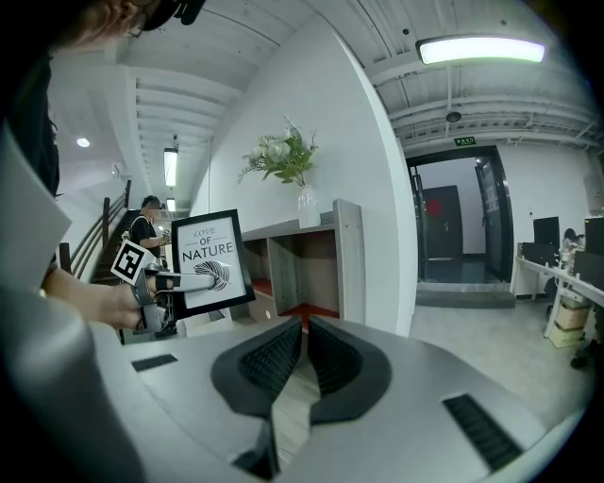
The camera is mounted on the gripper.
Could you check which is nearer to the camera, the surface at (243,331) or the surface at (368,318)?
=> Going with the surface at (243,331).
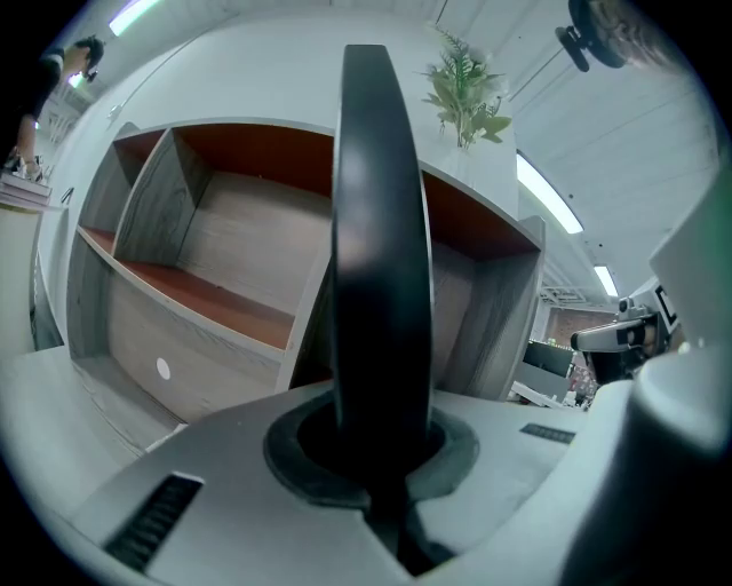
Could you check which is nearer to the camera, the surface at (504,212) or the surface at (482,166)?
=> Going with the surface at (504,212).
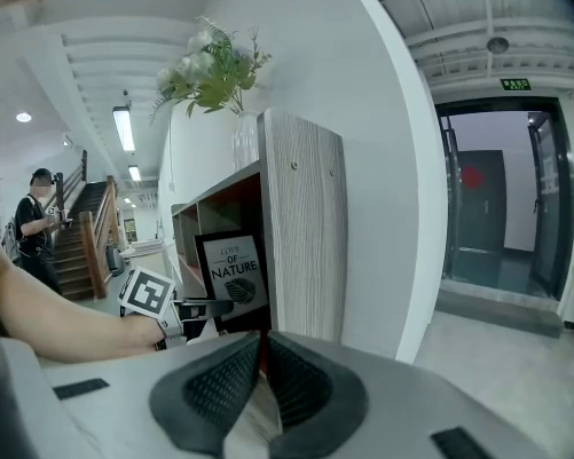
Could you check which is nearer to the camera, the surface at (218,135) or the surface at (316,345)?
=> Going with the surface at (316,345).
